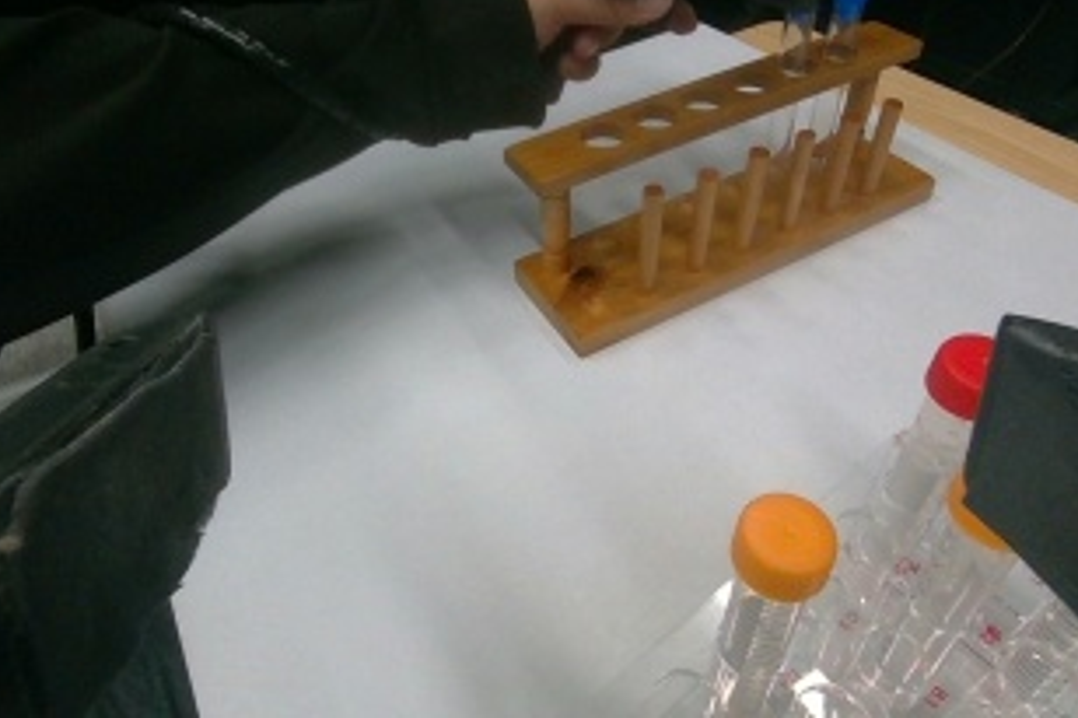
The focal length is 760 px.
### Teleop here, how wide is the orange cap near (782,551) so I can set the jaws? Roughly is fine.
Around 2 cm, I'd say.

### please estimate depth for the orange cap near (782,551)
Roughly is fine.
Looks like 16 cm.

